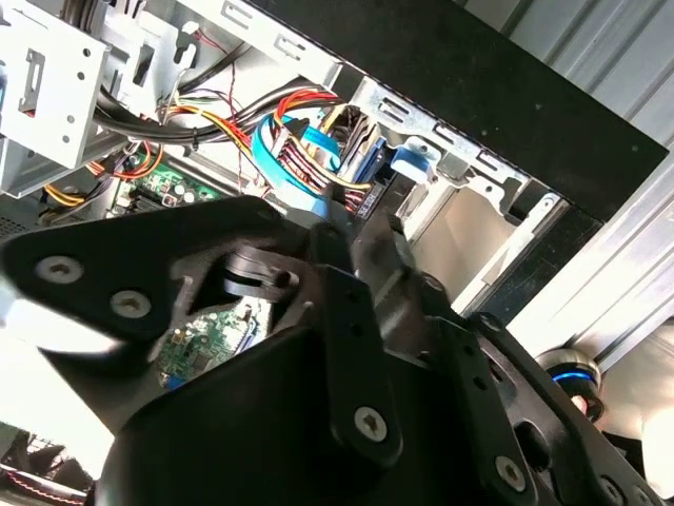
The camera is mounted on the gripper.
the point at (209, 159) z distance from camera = 13.8 inches.
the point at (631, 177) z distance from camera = 6.6 inches.
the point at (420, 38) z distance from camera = 5.9 inches.
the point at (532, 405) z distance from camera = 3.9 inches.
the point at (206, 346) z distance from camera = 17.1 inches.
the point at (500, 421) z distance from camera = 3.0 inches.
